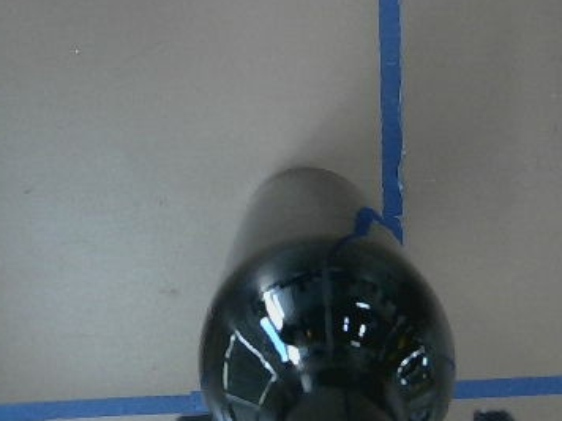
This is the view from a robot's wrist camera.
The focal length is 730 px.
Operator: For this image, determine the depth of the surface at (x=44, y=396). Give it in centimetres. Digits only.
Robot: 37.3
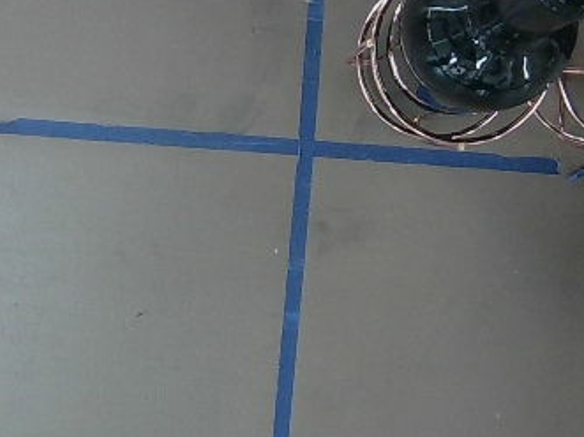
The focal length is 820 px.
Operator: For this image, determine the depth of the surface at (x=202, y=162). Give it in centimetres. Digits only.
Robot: 49.1
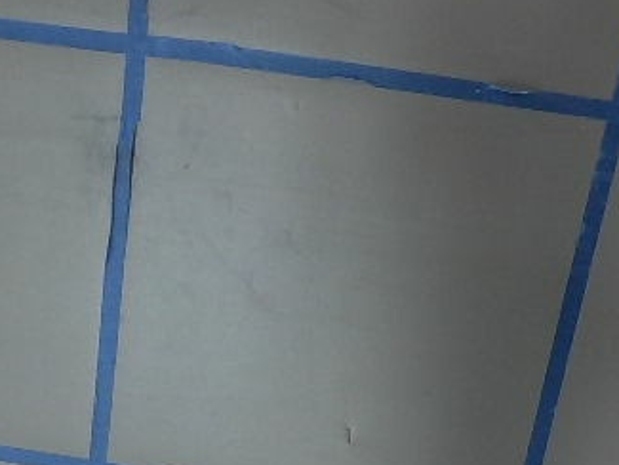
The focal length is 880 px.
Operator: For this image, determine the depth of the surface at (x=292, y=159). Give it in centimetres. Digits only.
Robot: 45.0
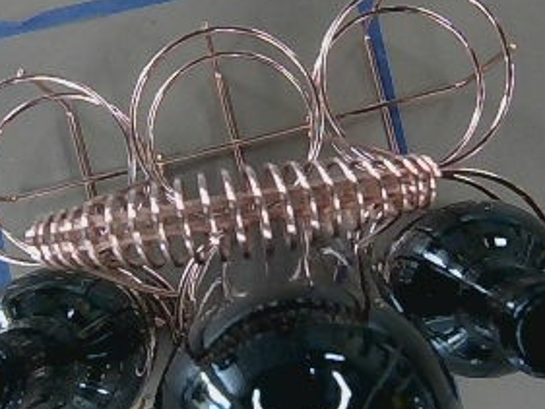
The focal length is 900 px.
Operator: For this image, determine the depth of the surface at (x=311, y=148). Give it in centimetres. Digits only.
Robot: 48.0
